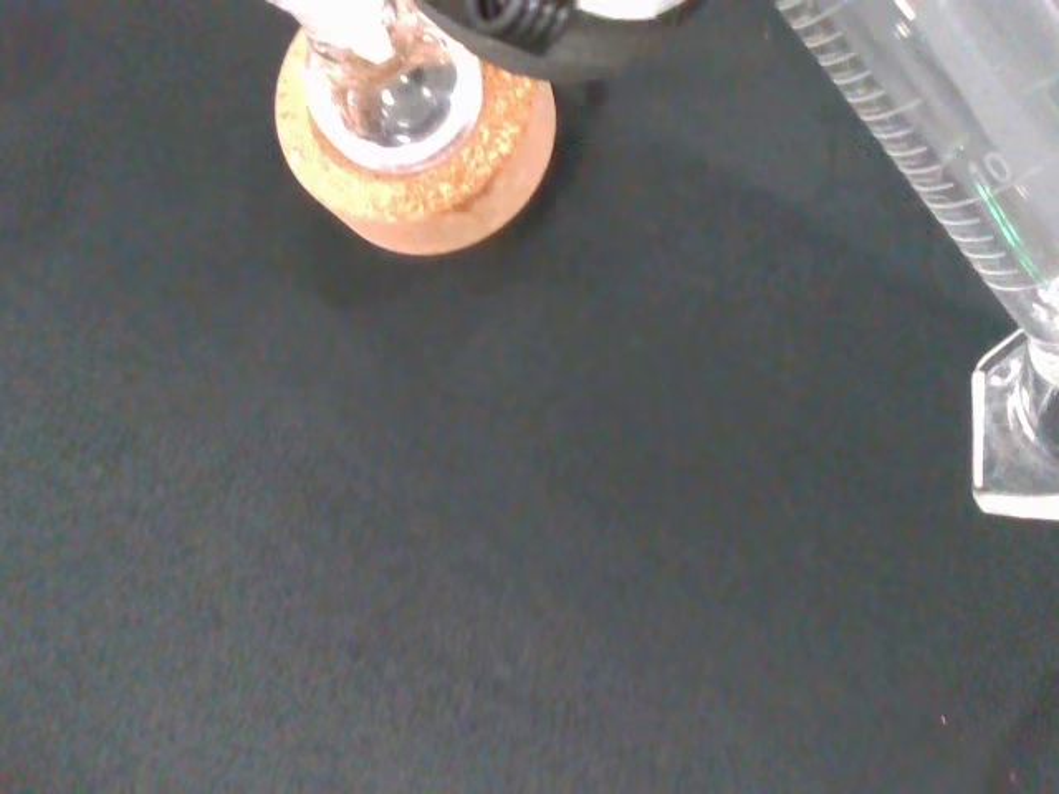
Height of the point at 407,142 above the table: 34 mm
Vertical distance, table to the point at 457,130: 34 mm
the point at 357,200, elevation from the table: 32 mm
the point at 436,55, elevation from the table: 41 mm
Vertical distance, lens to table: 285 mm
